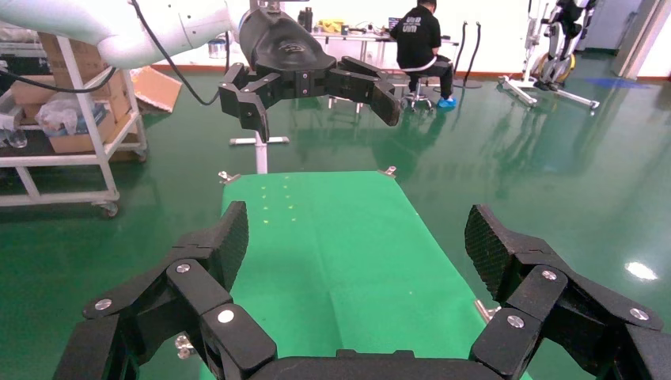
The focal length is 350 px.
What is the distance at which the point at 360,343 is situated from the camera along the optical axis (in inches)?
26.60

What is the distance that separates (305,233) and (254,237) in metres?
0.141

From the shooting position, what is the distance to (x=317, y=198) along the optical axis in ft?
3.616

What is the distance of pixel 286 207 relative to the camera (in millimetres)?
1060

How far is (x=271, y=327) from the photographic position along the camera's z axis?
70.4 centimetres

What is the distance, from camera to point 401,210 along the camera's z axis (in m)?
1.045

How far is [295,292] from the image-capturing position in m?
0.783

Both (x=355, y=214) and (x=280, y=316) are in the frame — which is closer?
(x=280, y=316)

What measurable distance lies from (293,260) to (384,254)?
0.762ft

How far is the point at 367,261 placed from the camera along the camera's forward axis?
866 millimetres

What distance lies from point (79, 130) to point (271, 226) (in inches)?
56.65

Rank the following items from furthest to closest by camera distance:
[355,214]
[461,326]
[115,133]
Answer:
[115,133] > [355,214] > [461,326]

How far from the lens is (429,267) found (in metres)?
0.847

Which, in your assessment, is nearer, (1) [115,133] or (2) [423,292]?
(2) [423,292]

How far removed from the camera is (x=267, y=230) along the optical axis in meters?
0.968

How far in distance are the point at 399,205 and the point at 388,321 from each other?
424 mm

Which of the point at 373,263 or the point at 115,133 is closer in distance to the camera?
the point at 373,263

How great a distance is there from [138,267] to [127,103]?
46.93 inches

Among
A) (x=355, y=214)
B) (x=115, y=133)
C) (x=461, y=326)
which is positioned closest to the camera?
(x=461, y=326)

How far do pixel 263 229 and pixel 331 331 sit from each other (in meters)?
0.380

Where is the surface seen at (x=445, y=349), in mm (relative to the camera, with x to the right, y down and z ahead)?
(209, 301, 663)

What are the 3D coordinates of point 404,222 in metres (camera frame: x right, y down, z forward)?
(0.193, 0.081, 0.996)

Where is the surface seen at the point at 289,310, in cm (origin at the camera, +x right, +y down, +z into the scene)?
(-10.4, 25.1, 74.1)
